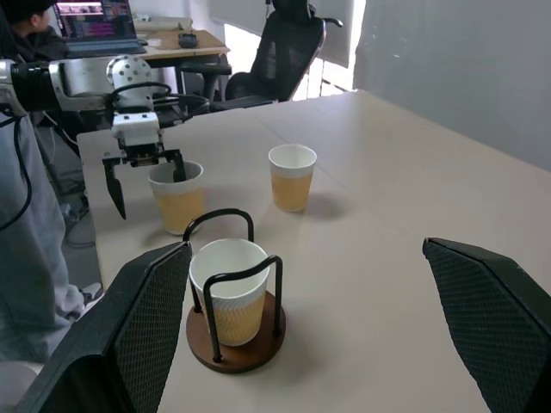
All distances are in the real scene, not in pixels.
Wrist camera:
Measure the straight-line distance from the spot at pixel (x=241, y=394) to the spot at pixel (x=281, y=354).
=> Estimated: 0.052 m.
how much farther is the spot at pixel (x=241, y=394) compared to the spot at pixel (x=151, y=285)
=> The spot at pixel (x=241, y=394) is farther by 0.225 m.
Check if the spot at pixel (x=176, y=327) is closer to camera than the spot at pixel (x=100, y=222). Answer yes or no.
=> Yes.
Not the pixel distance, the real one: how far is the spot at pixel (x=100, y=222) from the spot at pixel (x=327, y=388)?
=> ~0.380 m
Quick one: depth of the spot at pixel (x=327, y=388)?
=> 0.303 m.
